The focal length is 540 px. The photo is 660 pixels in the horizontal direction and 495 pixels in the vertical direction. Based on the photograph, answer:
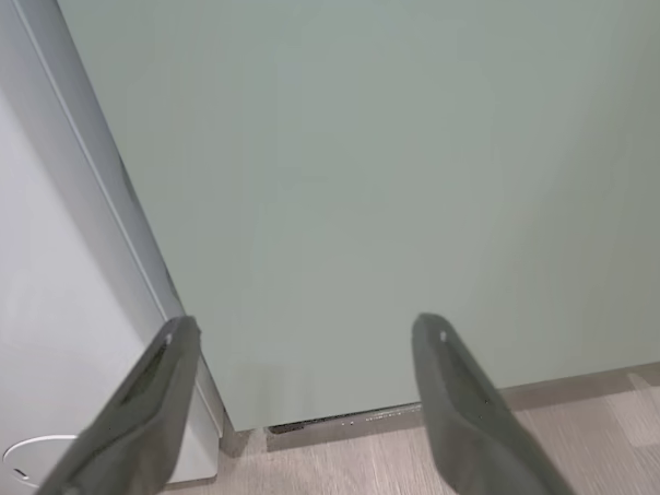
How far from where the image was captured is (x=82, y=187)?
11.41 inches

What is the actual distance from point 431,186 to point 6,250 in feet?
0.82

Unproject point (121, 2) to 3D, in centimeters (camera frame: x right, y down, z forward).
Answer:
(-9.2, -10.8, 23.9)

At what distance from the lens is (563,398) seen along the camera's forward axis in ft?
1.90

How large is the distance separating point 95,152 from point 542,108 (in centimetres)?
24.6

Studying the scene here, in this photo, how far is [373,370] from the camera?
445mm

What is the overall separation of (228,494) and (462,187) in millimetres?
395

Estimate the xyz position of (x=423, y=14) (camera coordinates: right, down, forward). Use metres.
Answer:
(0.044, -0.110, 0.264)

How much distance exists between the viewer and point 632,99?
12.32 inches

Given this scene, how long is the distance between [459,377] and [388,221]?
255 mm

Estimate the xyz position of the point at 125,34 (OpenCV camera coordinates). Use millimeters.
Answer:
(-94, -97, 248)

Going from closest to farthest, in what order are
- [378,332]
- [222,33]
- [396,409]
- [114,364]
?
[222,33] < [114,364] < [378,332] < [396,409]

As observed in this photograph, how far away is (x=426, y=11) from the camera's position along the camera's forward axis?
0.865ft

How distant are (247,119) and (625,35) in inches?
7.82

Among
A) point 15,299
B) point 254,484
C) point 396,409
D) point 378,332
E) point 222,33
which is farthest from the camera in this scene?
point 396,409

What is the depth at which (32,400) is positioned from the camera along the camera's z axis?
0.39m

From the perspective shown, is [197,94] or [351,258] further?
[351,258]

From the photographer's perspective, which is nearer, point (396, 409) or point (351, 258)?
point (351, 258)

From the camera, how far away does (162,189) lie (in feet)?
0.99

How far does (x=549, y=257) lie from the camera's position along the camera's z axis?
0.39m

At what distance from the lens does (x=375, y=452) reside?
0.55 metres

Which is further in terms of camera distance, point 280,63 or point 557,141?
point 557,141

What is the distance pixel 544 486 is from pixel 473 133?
265 millimetres
